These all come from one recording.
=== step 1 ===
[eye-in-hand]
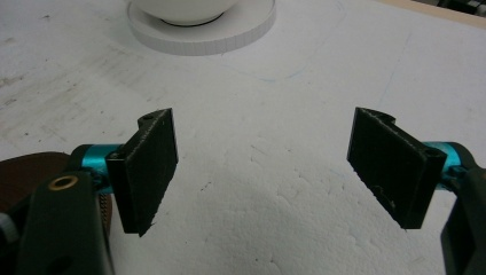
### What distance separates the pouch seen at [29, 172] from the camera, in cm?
13.4 centimetres.

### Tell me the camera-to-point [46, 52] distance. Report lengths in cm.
24.8 centimetres.

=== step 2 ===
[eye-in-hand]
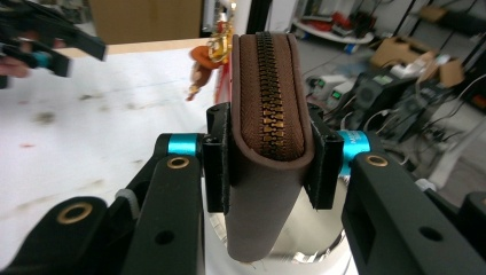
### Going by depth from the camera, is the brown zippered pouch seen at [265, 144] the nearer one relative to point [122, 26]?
Yes.

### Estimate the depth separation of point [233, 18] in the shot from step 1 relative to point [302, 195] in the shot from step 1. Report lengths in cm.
10.2 centimetres.

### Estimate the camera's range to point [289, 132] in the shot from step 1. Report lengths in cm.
18.5 centimetres.

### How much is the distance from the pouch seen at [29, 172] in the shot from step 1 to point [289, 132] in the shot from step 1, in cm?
16.1 centimetres.

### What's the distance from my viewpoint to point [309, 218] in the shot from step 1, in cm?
14.7 centimetres.

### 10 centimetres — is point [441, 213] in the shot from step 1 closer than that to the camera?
No.

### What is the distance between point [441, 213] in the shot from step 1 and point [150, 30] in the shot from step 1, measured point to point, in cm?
27.8 centimetres.

